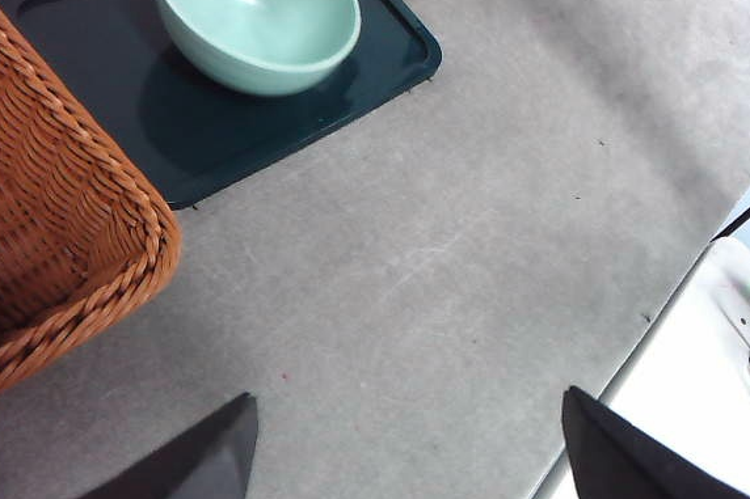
Is the bowl near (266, 24) located at a straight-line distance of at most 15 centimetres from the gripper's fingertips? No
Is the woven basket near (80, 236) sitting left or right of the bowl near (266, 24) in the photo? Left
Judging by the image, which way, down or up, should the woven basket near (80, 236) go to reach the bowl near (266, 24)? Up
